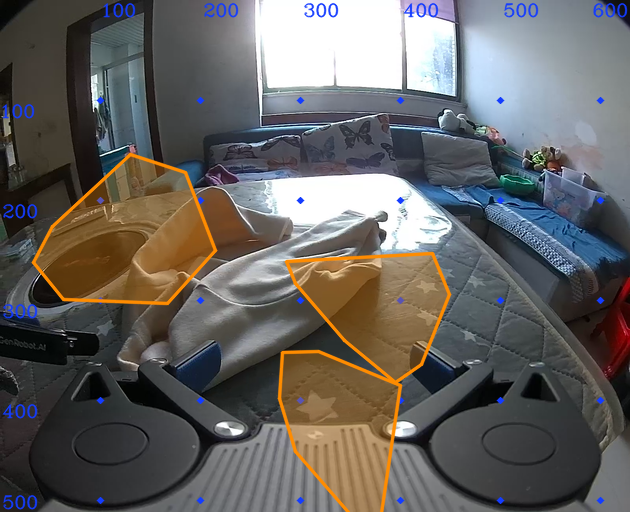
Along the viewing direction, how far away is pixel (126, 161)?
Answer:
2.80m
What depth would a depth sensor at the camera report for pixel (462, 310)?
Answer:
0.24m
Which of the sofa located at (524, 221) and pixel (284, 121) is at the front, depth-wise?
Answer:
The sofa located at (524, 221)
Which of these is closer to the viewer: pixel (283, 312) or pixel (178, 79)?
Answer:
Pixel (283, 312)
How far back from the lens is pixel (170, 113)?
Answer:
1.68m
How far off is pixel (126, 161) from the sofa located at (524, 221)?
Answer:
3.84m
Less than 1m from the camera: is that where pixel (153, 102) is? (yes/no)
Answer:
No
